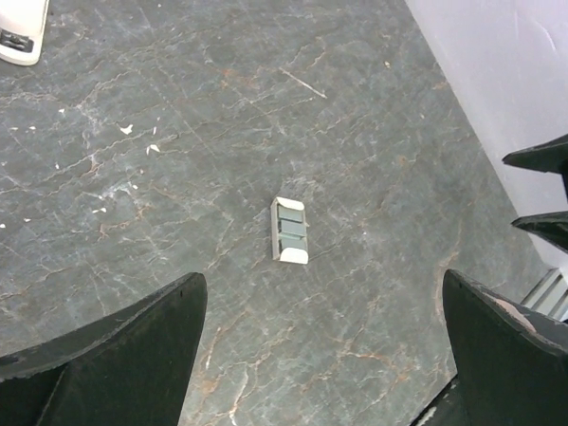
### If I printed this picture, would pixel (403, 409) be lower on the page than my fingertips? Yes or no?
Yes.

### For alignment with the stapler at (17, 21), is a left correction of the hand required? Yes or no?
Yes.

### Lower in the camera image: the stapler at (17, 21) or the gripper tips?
The gripper tips.

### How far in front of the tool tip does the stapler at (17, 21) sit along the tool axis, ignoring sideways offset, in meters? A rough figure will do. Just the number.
0.21

